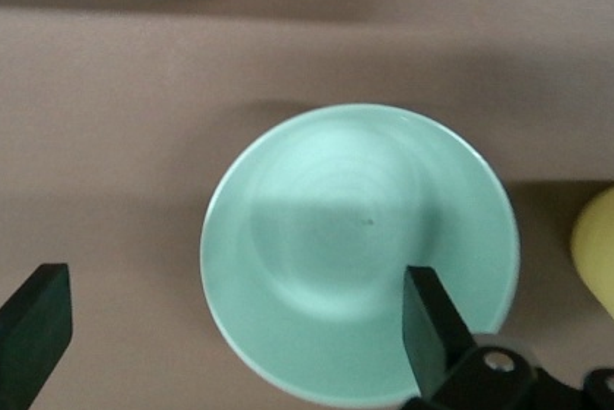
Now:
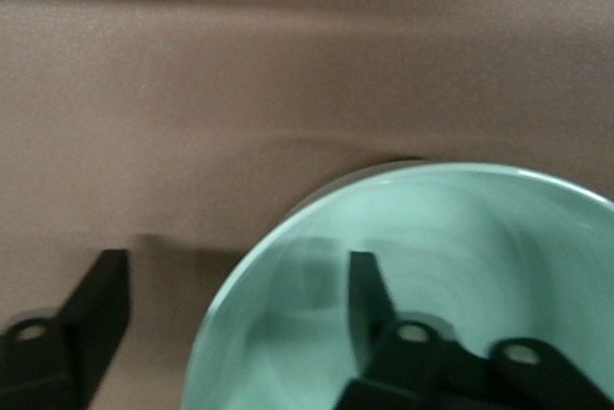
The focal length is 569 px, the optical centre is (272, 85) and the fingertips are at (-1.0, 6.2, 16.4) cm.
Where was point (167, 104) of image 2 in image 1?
[186, 79]
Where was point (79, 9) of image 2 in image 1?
[129, 19]
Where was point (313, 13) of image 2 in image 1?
[279, 20]
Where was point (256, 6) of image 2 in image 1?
[242, 16]
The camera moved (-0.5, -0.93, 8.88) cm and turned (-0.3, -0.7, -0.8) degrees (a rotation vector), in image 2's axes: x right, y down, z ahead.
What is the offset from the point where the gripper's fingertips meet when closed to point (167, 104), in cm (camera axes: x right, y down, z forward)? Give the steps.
In image 1: (186, 79)
Lens distortion: small
With the camera's turn undone = (186, 79) rotated by (0.3, 0.7, 0.8) degrees = (193, 75)
Shift in y = 75 - 104 = -29 px
Pixels from centre = 75 - 85 = -10 px
Depth = (focal length · move down - pixels from centre · move ahead) / shift = (569 · (-0.93) - (-10) · 8.88) / (-29) = (-529.17 - (-88.8)) / (-29) = -440.37 / (-29) = 15.2 cm
Right of the camera = (x - centre x) · depth / focal length = (167 - 272) · 15.2 / 569 = -2.8 cm
Down from the camera = (y - centre y) · depth / focal length = (104 - 85) · 15.2 / 569 = 0.5 cm
Offset = (right, down, depth) - fingertips = (-2.8, 0.5, 15.2) - (-1.0, 6.2, 16.4) = (-1.8, -5.7, -1.2) cm
If I closed now, would that point be between the fingertips? no
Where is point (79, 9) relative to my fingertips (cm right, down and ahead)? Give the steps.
In image 1: (129, 19)
Lens distortion: small
With the camera's turn undone = (129, 19) rotated by (0.3, 0.7, 0.8) degrees = (137, 14)
Shift in x = 137 - 79 = 58 px
Pixels from centre = 137 - 272 = -135 px
Depth = (focal length · move right - pixels from centre · move ahead) / shift = (569 · (-0.5) - (-135) · 8.88) / 58 = (-284.5 - (-1198.8)) / 58 = 914.3 / 58 = 15.8 cm
Right of the camera = (x - centre x) · depth / focal length = (79 - 272) · 15.8 / 569 = -5.4 cm
Down from the camera = (y - centre y) · depth / focal length = (9 - 85) · 15.8 / 569 = -2.1 cm
Offset = (right, down, depth) - fingertips = (-5.4, -2.1, 15.8) - (-1.0, 6.2, 16.4) = (-4.4, -8.3, -0.6) cm
If I closed now, would that point be between the fingertips? no
